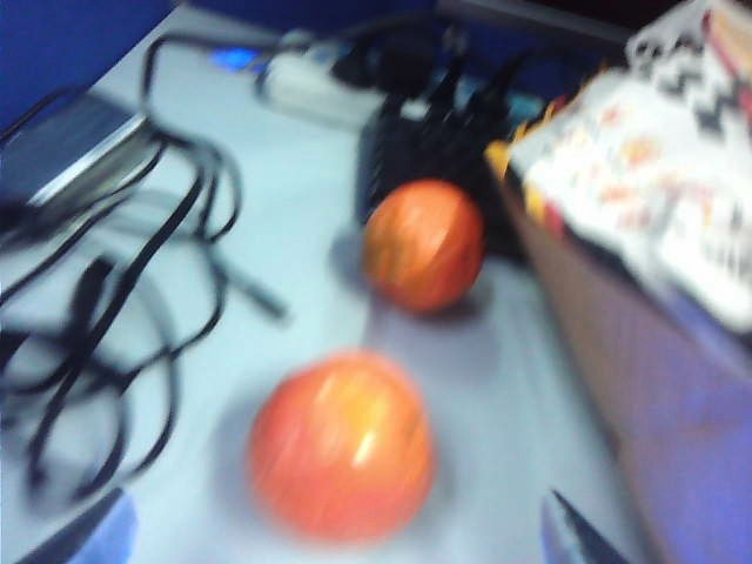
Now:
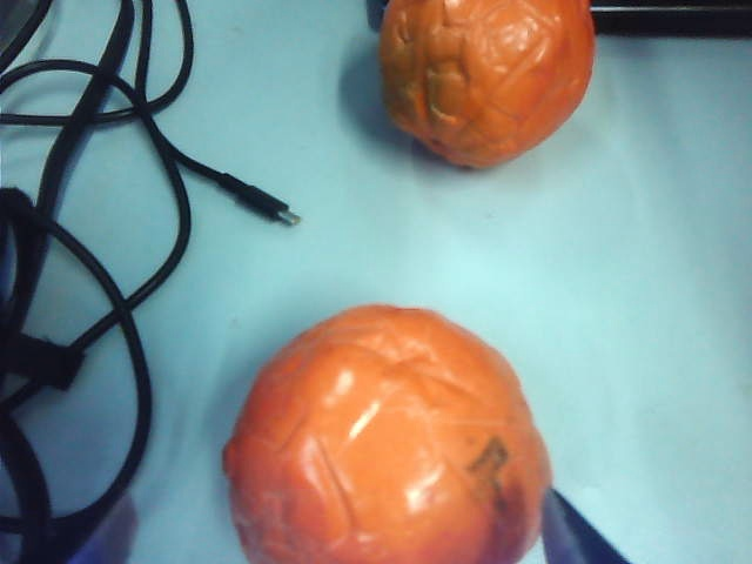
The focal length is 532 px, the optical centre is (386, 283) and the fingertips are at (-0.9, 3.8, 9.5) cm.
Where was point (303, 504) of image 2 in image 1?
[309, 435]
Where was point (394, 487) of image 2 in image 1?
[361, 428]
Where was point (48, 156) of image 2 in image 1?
[144, 247]
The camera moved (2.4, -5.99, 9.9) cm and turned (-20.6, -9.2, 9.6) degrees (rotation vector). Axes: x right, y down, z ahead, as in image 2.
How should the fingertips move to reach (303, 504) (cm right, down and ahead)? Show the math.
Match in image 1: (309, 435)
Lens distortion: small
Corrected for the turn = (309, 435) rotated by (20.6, 9.2, -9.6) degrees = (406, 243)
Shift in y = 243 - 504 = -261 px
Pixels from centre = 243 - 283 = -40 px
Depth = (focal length · move down - pixels from centre · move ahead) / shift = (532 · (-5.99) - (-40) · 9.9) / (-261) = (-3186.68 - (-396)) / (-261) = -2790.68 / (-261) = 10.7 cm
Right of the camera = (x - centre x) · depth / focal length = (303 - 386) · 10.7 / 532 = -1.7 cm
Down from the camera = (y - centre y) · depth / focal length = (504 - 283) · 10.7 / 532 = 4.4 cm
Offset = (right, down, depth) - fingertips = (-1.7, 4.4, 10.7) - (-0.9, 3.8, 9.5) = (-0.8, 0.6, 1.2) cm
If I closed now, would that point be between the fingertips? maybe
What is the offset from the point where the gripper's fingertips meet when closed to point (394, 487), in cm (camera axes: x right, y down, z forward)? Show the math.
Match in image 1: (361, 428)
Lens distortion: small
Corrected for the turn = (361, 428) rotated by (20.6, 9.2, -9.6) degrees = (455, 229)
Shift in y = 229 - 487 = -258 px
Pixels from centre = 229 - 283 = -54 px
Depth = (focal length · move down - pixels from centre · move ahead) / shift = (532 · (-5.99) - (-54) · 9.9) / (-258) = (-3186.68 - (-534.6)) / (-258) = -2652.08 / (-258) = 10.3 cm
Right of the camera = (x - centre x) · depth / focal length = (394 - 386) · 10.3 / 532 = 0.2 cm
Down from the camera = (y - centre y) · depth / focal length = (487 - 283) · 10.3 / 532 = 3.9 cm
Offset = (right, down, depth) - fingertips = (0.2, 3.9, 10.3) - (-0.9, 3.8, 9.5) = (1.1, 0.1, 0.8) cm
If I closed now, would that point be between the fingertips? maybe
